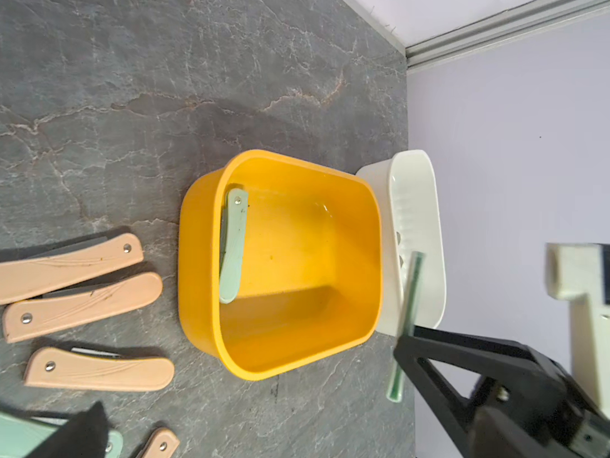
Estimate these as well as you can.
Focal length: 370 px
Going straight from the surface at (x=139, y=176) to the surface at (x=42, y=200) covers 0.07 metres.
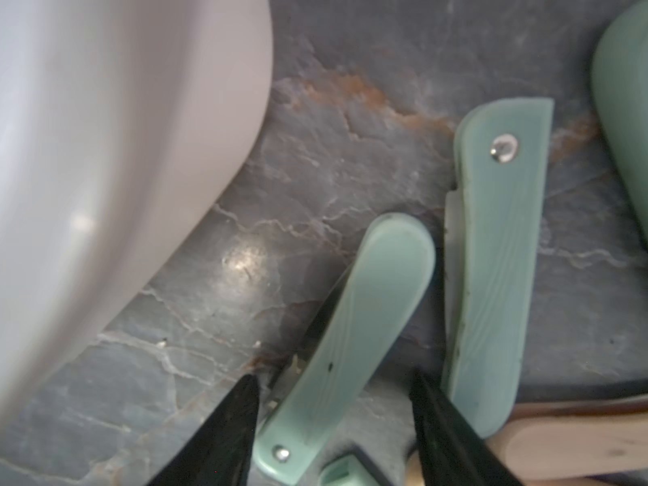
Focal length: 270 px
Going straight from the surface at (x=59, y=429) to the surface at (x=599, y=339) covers 0.19 metres.
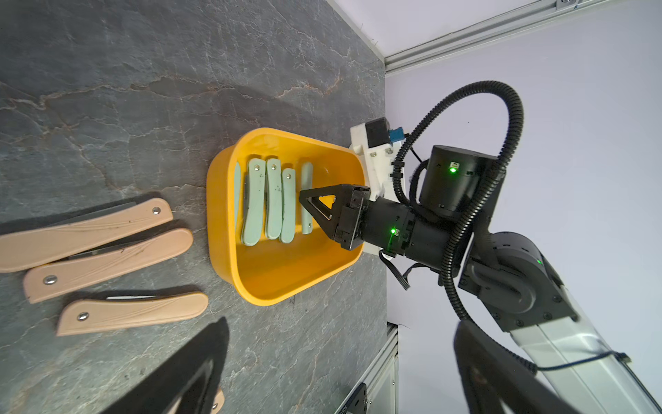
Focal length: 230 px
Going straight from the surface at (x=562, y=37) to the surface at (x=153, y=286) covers 0.78 metres.
